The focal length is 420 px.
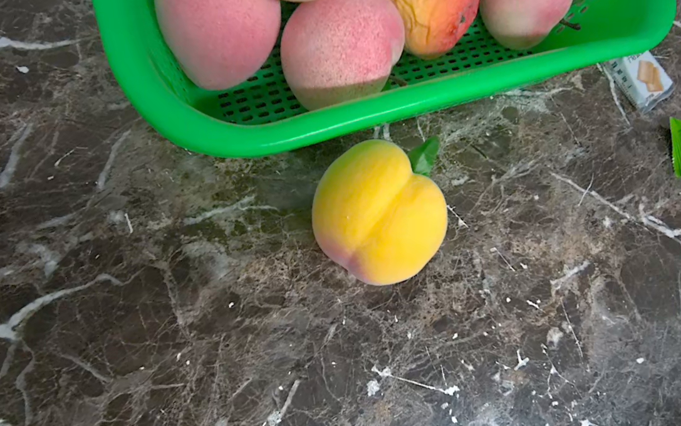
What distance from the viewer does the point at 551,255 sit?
0.33 meters

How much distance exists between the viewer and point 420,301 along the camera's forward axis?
29.8cm

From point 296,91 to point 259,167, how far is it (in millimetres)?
58

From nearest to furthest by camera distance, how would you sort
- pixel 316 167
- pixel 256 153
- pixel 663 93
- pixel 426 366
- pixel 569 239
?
1. pixel 256 153
2. pixel 426 366
3. pixel 316 167
4. pixel 569 239
5. pixel 663 93

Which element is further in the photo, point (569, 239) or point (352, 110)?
point (569, 239)

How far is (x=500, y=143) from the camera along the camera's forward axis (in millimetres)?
346

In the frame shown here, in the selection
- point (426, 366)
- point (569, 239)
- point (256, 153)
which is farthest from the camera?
point (569, 239)

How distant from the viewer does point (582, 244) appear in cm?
33.6

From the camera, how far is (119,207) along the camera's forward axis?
276mm

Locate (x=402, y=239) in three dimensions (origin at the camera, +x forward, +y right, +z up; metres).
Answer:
(0.235, 0.035, -0.014)

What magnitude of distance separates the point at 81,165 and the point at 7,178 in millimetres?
40

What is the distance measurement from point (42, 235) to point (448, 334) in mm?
266

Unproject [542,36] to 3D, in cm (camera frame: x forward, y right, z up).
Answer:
(32.9, 16.2, 13.2)

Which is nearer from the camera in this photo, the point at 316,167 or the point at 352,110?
the point at 352,110

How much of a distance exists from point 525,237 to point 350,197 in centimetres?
17.1

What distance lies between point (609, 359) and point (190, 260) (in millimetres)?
317

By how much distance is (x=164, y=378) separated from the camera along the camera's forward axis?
0.26 m

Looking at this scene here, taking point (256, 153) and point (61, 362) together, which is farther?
point (61, 362)

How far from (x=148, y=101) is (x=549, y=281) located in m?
0.30

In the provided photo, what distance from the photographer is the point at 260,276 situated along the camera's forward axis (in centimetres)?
28.1

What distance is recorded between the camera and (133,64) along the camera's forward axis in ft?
0.65

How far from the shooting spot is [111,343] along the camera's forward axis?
0.839 feet

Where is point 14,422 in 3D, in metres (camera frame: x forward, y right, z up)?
(0.238, -0.175, -0.106)
